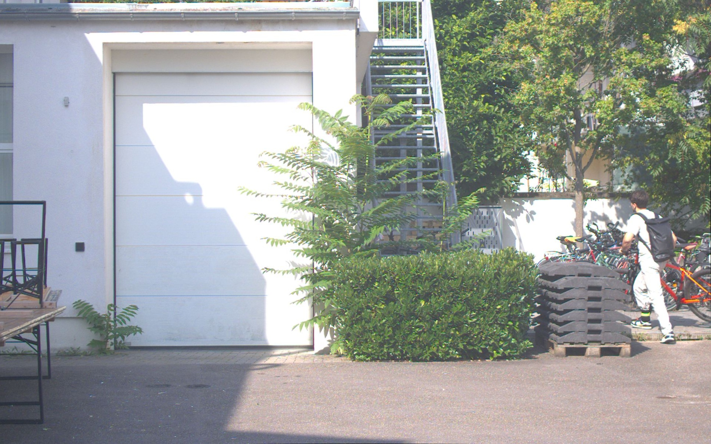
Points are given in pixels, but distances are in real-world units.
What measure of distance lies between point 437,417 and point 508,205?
660 inches

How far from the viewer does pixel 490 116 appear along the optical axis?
2539 cm

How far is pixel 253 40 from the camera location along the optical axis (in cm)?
1484

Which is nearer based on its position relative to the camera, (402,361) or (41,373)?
(41,373)

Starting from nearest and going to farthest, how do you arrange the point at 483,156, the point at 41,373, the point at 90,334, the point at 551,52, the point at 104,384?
the point at 104,384
the point at 41,373
the point at 90,334
the point at 551,52
the point at 483,156

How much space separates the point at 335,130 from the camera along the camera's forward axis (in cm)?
1486

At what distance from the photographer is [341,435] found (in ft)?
28.4

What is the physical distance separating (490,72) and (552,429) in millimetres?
17435

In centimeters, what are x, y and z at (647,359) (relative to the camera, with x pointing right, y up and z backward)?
(311, -149, -1340)

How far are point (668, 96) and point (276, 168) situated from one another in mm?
9573

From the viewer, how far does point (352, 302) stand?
509 inches

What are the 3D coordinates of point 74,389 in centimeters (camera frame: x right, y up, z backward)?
(-239, -146, -1088)

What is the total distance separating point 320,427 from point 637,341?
5.35 metres

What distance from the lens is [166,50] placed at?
15332 mm

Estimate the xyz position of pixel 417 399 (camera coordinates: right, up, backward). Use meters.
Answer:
(0.53, -1.48, -10.41)

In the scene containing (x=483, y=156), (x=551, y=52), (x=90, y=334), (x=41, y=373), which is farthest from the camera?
(x=483, y=156)

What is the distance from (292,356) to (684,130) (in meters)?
11.0

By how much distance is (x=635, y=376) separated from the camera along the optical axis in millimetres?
12226

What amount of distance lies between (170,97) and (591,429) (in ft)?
26.5

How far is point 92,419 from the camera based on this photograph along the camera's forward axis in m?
9.30

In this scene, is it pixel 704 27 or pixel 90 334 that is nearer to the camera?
pixel 90 334

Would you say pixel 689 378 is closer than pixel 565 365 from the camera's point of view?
Yes

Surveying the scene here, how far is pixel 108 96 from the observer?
48.7 feet
